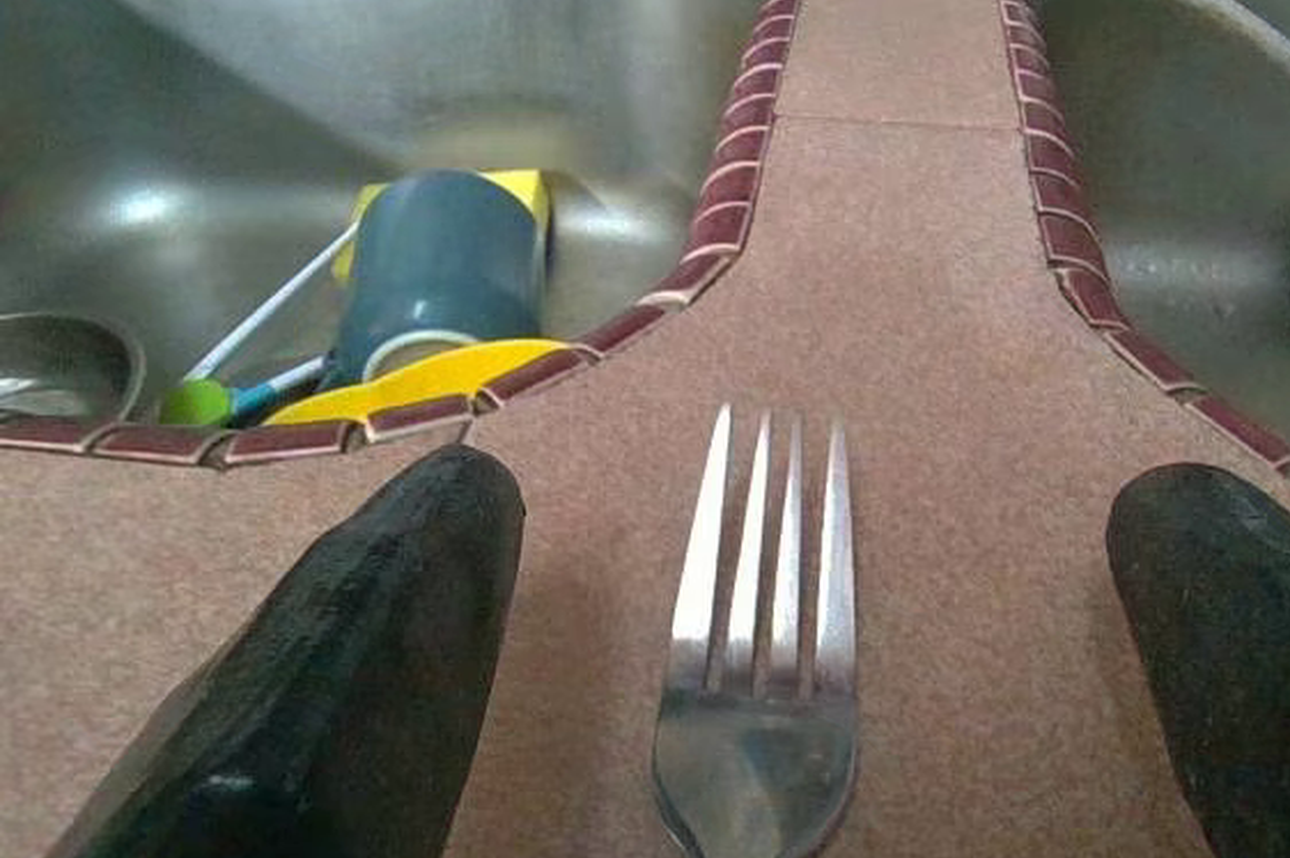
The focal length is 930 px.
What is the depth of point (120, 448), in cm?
14.8
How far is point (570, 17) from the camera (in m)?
0.400
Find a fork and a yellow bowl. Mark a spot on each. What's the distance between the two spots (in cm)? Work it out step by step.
Fork: pixel (751, 746), depth ≈ 10.6 cm
Yellow bowl: pixel (455, 370), depth ≈ 31.4 cm
Gap in the image plane ≈ 11.4 cm
Depth gap = 31.4 − 10.6 = 20.8 cm
Straight-line distance = √(gap in the image plane² + depth gap²) = √(11.4² + 20.8²) = 23.7 cm
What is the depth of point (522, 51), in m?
0.416
